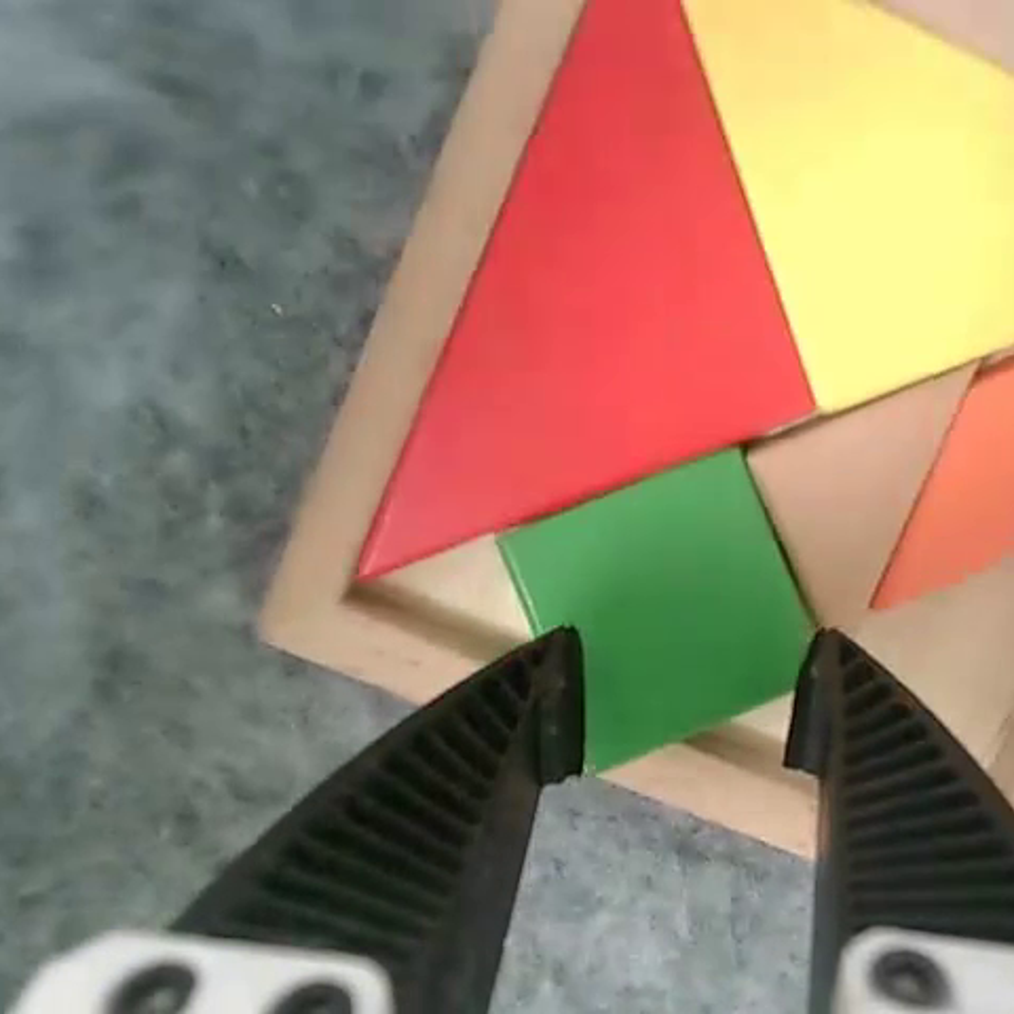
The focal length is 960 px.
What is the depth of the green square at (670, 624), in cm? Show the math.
Physical span ≈ 3.8 cm
Edge pixels: (616, 490), (711, 725)
Span in the image = √((711 − 616)² + (725 − 490)²) = 253 px
Distance = focal length × physical span / span in the image = 960 × 3.8 / 253 = 14.4 cm
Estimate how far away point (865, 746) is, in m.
0.104
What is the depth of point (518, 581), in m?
0.137
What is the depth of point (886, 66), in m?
0.126
